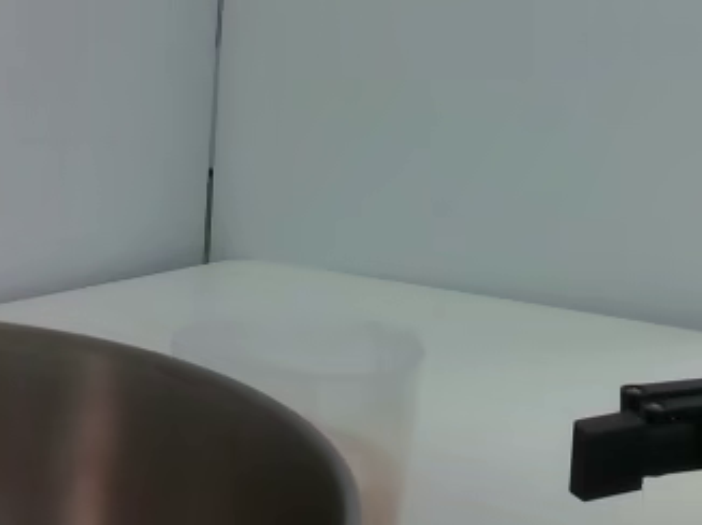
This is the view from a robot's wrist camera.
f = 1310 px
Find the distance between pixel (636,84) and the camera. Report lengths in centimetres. 77.4
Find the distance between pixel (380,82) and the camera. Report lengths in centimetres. 85.3
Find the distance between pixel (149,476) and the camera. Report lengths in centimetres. 29.6
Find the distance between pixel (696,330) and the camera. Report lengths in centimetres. 77.5
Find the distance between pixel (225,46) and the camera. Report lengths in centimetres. 90.9
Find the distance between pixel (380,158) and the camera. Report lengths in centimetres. 86.0
